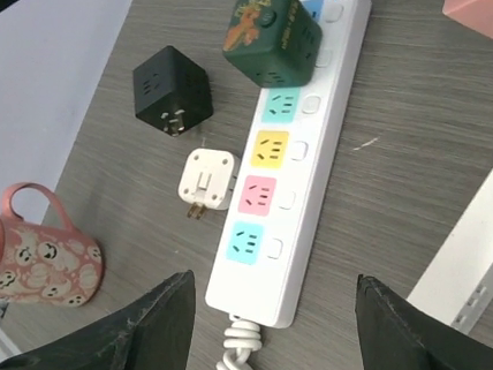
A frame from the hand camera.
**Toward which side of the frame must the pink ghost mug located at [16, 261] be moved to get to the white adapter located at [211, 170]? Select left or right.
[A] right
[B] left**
A

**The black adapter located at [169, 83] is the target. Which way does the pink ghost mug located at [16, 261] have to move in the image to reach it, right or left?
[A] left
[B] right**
B

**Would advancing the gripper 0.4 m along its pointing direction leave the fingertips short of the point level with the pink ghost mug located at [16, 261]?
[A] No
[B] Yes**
A

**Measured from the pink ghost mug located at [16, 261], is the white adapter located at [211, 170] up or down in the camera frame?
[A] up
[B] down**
A

